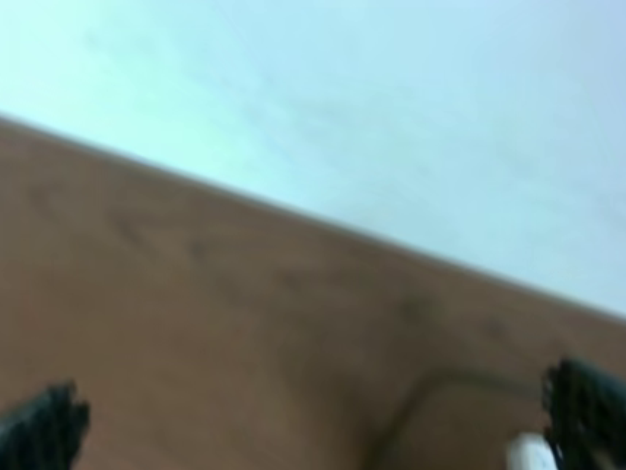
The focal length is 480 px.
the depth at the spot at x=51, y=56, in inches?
It's about 21.2 in away.

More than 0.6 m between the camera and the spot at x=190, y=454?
no

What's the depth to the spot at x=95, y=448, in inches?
The spot at x=95, y=448 sits about 14.3 in away.

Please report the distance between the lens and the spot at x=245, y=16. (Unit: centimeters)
Somewhere near 45.1 cm.

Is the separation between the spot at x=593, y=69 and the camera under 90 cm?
yes

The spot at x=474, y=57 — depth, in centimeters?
Depth: 42.4 cm.

